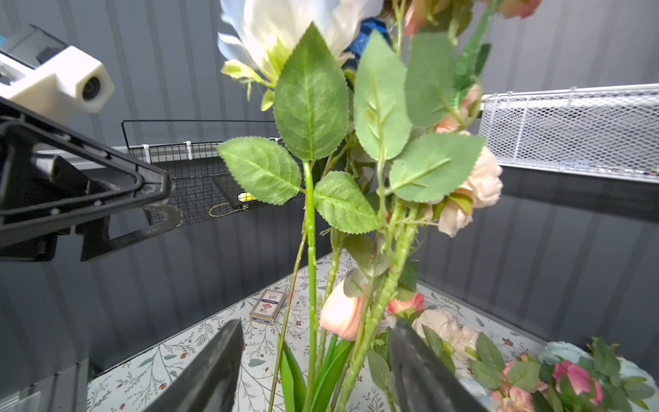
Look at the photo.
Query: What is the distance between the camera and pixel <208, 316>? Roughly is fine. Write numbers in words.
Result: Sixty-two centimetres
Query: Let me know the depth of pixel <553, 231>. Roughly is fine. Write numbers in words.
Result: Forty-seven centimetres
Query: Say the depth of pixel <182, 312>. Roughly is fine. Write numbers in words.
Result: Fifty-eight centimetres
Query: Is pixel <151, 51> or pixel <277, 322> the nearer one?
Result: Pixel <151, 51>
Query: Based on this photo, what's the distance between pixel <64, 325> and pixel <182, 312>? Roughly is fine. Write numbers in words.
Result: Twenty centimetres
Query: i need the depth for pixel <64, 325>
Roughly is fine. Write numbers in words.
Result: Forty-four centimetres
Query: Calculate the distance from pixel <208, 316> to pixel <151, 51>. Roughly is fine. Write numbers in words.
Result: Fifty-nine centimetres
